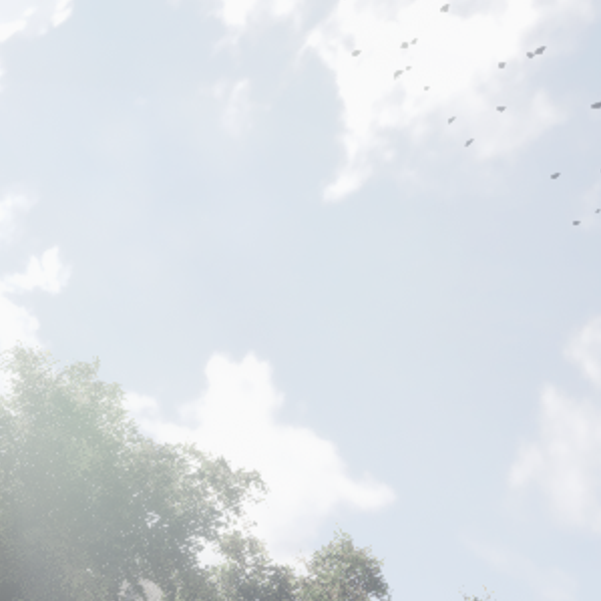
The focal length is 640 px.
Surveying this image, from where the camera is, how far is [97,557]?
546 inches

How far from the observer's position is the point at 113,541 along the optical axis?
14.6 metres

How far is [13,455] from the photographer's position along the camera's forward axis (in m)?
15.1

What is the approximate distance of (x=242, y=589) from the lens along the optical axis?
21.4 m

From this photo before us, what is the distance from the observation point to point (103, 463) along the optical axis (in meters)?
13.9

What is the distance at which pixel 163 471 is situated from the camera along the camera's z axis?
660 inches

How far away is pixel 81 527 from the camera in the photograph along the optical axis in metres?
14.9

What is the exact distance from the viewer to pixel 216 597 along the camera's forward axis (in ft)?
57.6

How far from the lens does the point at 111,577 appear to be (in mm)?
15802
